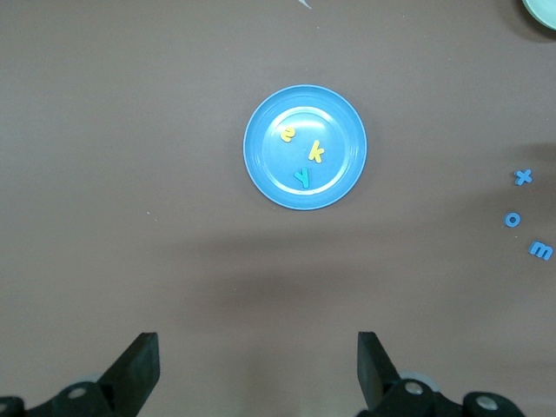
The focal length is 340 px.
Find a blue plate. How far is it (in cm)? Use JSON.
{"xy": [306, 139], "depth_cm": 55.3}
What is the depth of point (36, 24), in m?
0.53
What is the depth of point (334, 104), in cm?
53.8
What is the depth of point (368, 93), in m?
0.55
